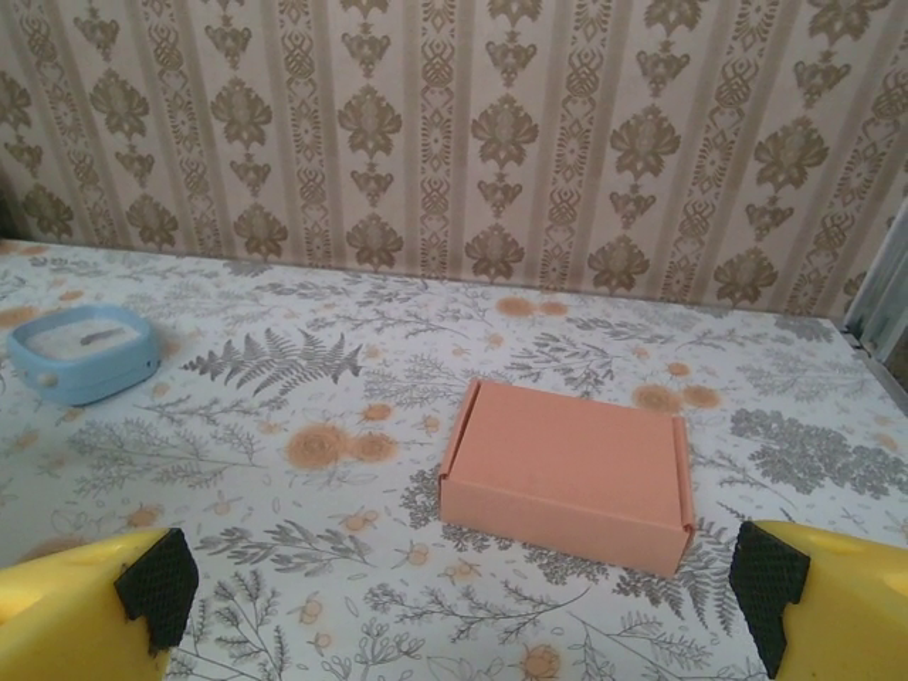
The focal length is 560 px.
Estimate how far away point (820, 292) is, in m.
0.619
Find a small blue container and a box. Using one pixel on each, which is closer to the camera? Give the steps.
Small blue container: at (82, 353), depth ~ 44.0 cm
Box: at (585, 478), depth ~ 34.4 cm
Compare the depths: 34.4 < 44.0
Answer: box
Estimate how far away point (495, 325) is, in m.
0.559
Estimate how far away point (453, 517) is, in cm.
35.7
